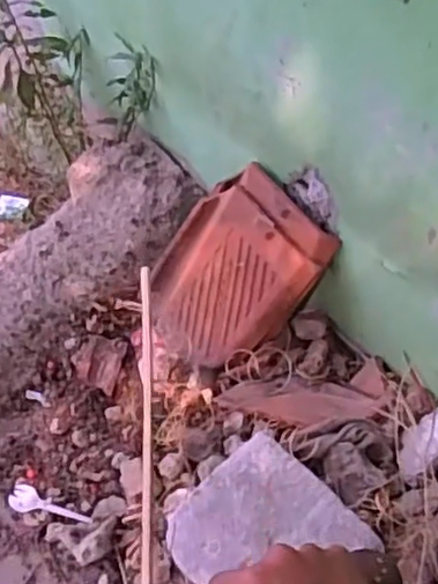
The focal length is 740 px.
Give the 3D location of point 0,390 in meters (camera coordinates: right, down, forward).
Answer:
(-0.352, 0.159, 1.200)

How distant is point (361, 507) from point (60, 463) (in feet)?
1.488

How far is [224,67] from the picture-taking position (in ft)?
3.451

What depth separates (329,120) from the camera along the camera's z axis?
0.913m

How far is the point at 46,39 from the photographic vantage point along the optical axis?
141.4cm

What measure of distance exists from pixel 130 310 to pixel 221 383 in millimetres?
206

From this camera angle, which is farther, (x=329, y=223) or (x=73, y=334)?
(x=73, y=334)

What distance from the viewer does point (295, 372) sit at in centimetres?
114.3

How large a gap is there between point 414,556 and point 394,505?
0.068 meters

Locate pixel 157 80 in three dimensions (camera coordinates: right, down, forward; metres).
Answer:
(-0.101, -0.349, 1.243)

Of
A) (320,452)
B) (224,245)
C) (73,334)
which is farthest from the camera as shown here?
(73,334)

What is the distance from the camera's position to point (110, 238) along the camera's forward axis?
1.293 metres

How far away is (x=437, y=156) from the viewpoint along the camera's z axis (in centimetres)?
78.8

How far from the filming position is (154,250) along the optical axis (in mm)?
1293

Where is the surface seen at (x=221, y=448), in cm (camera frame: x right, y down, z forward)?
(0.3, 23.0, 108.8)

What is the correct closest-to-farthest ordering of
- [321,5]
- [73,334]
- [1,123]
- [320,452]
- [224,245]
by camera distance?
[321,5]
[320,452]
[224,245]
[73,334]
[1,123]

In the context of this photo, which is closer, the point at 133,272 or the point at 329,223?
the point at 329,223

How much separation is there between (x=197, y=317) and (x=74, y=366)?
218mm

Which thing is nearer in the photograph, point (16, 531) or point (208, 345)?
point (16, 531)

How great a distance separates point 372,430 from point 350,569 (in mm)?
552

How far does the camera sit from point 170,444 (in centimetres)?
108.4

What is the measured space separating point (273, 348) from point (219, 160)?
1.044 ft

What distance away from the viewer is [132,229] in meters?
1.296
